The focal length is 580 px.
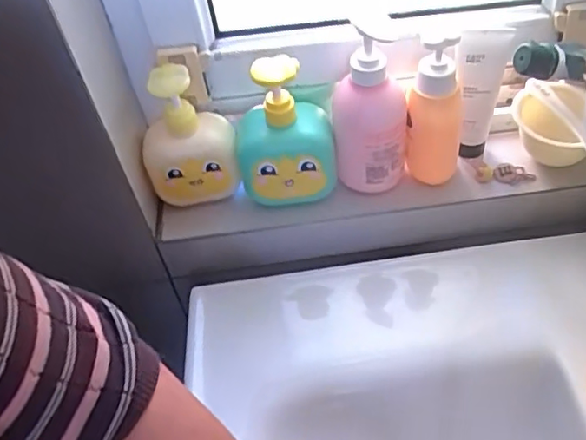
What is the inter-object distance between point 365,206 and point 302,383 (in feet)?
0.65

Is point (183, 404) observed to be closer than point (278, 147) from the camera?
Yes

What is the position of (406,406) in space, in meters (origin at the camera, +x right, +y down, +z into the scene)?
(0.114, 0.185, 0.588)

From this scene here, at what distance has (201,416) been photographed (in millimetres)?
349

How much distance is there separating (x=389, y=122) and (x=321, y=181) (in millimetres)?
99

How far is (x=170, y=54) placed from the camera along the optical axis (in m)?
0.58

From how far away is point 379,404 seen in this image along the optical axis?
596mm

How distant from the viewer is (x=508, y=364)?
0.55 m

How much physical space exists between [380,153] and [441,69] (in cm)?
10.5

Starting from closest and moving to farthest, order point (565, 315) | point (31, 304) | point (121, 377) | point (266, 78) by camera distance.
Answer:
1. point (31, 304)
2. point (121, 377)
3. point (266, 78)
4. point (565, 315)

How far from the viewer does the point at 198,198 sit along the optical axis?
25.66 inches

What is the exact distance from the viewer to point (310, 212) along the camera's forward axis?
656 millimetres

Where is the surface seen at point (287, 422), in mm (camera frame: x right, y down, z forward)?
(-3, 202, 610)

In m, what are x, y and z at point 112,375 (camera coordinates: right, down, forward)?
(-0.090, 0.078, 0.315)

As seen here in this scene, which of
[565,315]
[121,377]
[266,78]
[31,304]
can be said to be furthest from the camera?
[565,315]

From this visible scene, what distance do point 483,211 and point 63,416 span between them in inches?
19.40

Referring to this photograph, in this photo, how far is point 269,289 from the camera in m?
0.65

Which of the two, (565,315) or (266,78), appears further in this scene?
(565,315)

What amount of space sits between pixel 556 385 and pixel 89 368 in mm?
413

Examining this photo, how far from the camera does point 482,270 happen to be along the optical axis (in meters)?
0.65

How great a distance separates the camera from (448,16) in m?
0.59

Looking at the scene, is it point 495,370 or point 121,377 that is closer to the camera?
point 121,377

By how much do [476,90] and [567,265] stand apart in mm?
228
